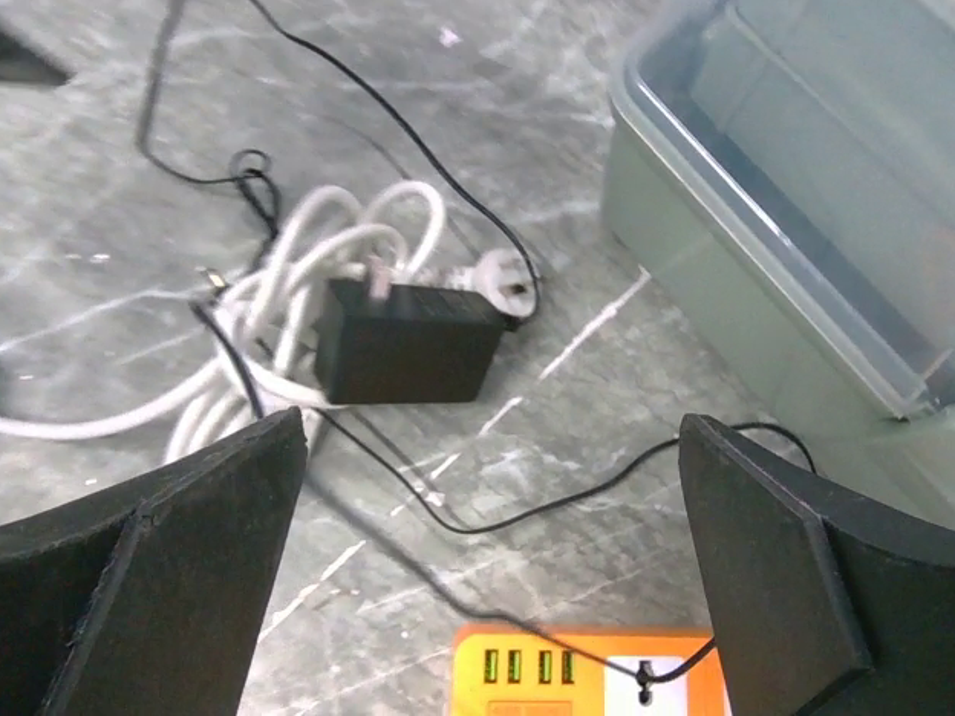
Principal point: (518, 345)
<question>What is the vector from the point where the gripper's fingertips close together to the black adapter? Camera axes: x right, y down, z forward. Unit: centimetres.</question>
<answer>(-3.9, -2.0, 12.4)</answer>
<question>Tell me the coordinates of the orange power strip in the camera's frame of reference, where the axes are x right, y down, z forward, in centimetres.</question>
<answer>(0.0, 13.3, 26.5)</answer>
